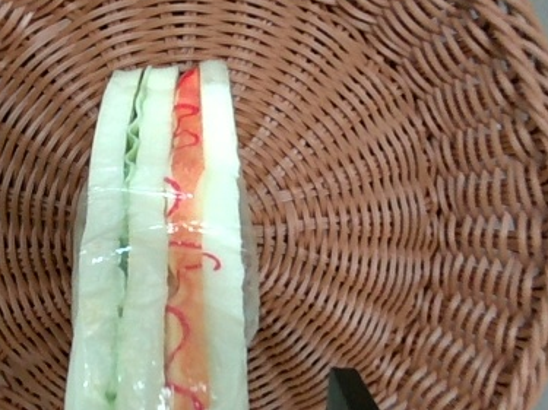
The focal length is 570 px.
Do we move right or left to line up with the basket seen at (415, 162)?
In the photo, the basket seen at (415, 162) is found to the right of the gripper.
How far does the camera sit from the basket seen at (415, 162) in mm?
From where the picture was taken, the basket seen at (415, 162) is about 250 millimeters away.
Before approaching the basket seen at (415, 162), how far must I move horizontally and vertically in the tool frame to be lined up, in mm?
To line the gripper up with the basket seen at (415, 162) in its own frame, it should move 105 millimeters to the right and 52 millimeters up.
